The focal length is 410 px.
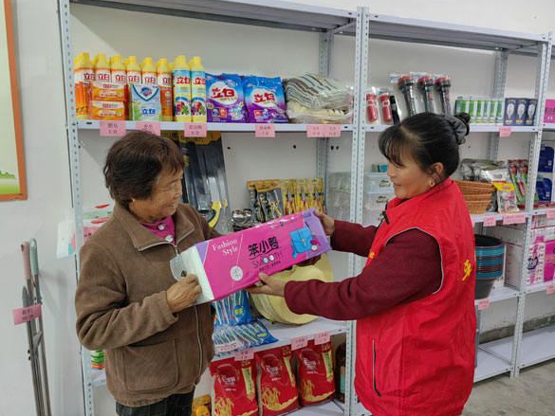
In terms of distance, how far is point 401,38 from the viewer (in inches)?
111

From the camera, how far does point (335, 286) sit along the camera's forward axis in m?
1.36

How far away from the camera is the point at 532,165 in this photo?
2.88 metres

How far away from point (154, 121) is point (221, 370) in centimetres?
142

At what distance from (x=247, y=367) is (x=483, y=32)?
2433mm

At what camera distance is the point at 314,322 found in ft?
7.99

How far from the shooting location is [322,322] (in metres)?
2.44

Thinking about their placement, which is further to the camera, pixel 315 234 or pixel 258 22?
pixel 258 22

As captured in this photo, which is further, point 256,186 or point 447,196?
point 256,186

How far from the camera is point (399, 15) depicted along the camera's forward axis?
284cm

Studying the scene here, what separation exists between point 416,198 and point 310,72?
152 centimetres

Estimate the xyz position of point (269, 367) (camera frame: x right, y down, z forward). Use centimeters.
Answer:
(-4, 94, 244)

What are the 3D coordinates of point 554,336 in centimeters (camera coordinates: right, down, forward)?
(240, 112, 359)

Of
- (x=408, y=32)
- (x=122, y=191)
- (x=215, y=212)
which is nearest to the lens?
(x=122, y=191)

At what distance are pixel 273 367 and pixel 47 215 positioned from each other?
150 cm

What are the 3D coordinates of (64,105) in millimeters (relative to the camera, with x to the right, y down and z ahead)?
(-1056, -509, 2056)

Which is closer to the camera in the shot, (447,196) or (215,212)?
(447,196)

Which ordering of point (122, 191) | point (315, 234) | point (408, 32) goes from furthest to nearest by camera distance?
point (408, 32), point (315, 234), point (122, 191)

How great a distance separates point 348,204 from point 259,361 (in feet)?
3.51

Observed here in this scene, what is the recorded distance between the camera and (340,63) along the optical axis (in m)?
2.66

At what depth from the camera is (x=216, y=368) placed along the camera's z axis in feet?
7.63

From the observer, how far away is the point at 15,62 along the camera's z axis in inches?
75.6

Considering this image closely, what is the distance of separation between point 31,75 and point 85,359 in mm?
1346
